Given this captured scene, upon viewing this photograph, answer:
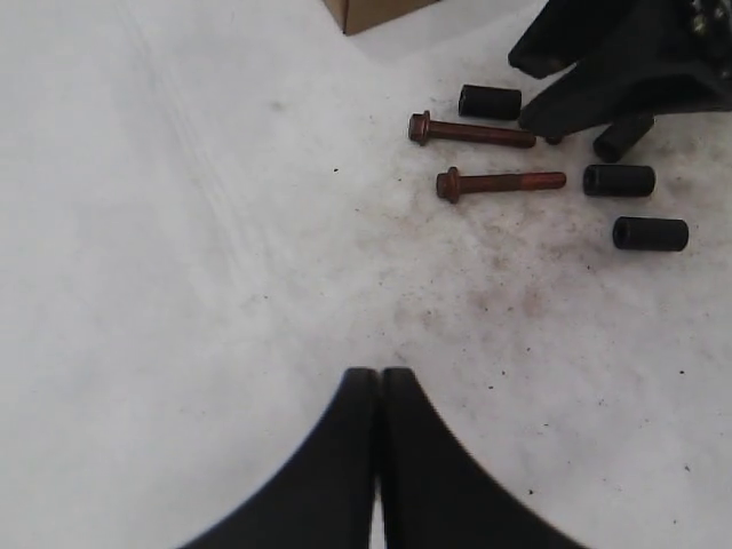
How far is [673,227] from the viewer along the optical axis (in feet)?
0.999

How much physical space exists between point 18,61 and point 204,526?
28.0 centimetres

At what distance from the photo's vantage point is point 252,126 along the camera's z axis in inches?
12.89

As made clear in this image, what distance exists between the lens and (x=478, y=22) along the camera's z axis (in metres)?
0.366

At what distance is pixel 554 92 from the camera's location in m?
0.214

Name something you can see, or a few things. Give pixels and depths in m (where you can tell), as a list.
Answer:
- cardboard box (378,10)
- bare white bench (172,285): 0.291 m

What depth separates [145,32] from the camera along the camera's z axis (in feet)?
1.136

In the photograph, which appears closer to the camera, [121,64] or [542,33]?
[542,33]

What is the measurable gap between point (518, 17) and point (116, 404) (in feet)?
1.075

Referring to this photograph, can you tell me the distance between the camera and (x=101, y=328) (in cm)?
28.1

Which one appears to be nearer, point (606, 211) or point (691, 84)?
point (691, 84)

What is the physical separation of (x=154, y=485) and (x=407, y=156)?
0.695ft

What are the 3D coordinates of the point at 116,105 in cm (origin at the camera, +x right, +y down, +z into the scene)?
(-14.4, -8.3, 32.7)

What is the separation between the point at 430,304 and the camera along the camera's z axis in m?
0.296

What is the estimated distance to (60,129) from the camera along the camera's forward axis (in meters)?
0.319

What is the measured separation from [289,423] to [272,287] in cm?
6.9

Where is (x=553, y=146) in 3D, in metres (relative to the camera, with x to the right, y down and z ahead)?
(0.110, -0.061, 0.336)
